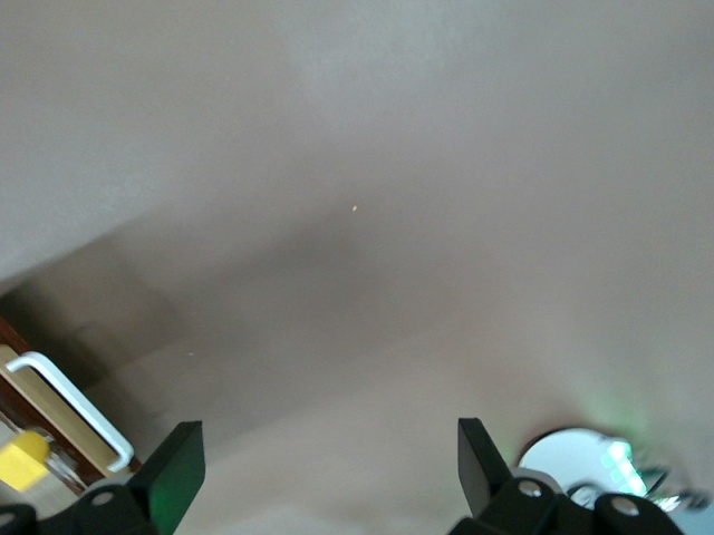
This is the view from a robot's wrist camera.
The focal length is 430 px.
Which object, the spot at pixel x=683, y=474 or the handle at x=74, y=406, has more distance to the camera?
the spot at pixel x=683, y=474
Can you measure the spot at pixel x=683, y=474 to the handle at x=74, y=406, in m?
about 0.878 metres
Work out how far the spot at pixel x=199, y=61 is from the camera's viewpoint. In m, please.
about 0.472 metres
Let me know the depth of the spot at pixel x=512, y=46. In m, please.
about 0.463 metres
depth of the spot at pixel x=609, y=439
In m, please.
about 0.658 metres
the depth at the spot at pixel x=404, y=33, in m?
about 0.459 metres
